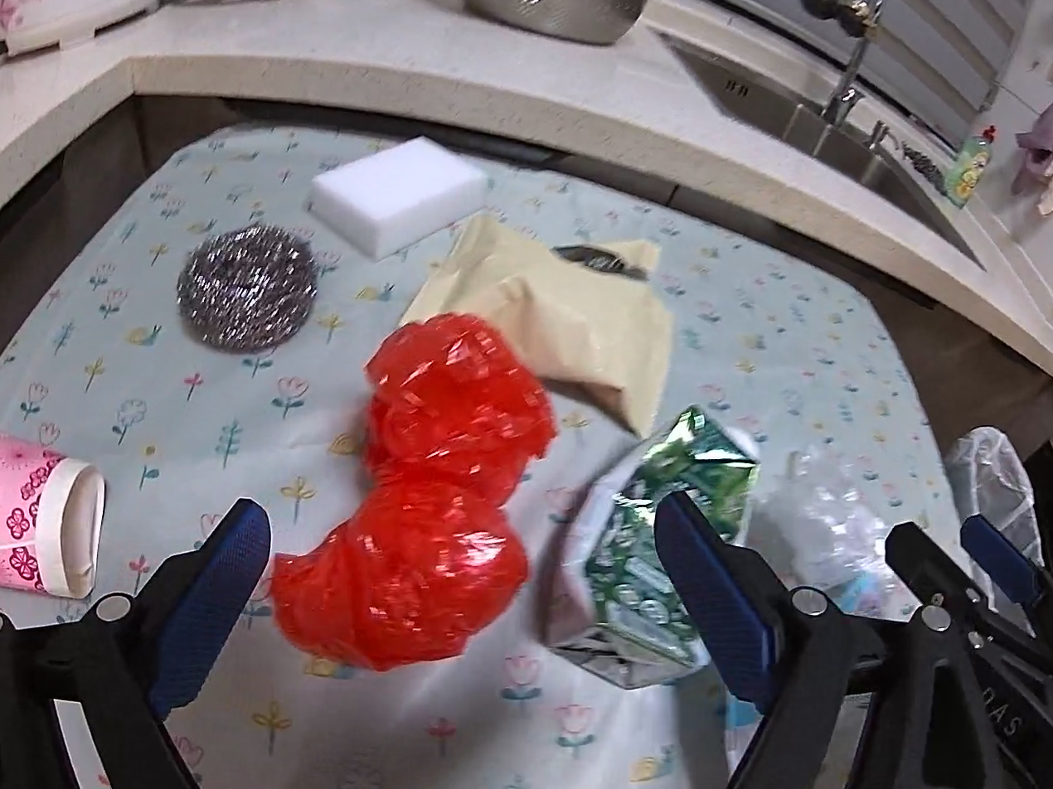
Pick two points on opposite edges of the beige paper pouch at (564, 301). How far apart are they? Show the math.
Physical span ≈ 13.8 cm
Edges: (452, 248), (671, 352)
Span in pixels = sqrt((671 - 452)^2 + (352 - 248)^2) = 242 px
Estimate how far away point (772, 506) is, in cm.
22.9
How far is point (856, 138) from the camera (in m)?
0.689
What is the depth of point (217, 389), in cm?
22.8
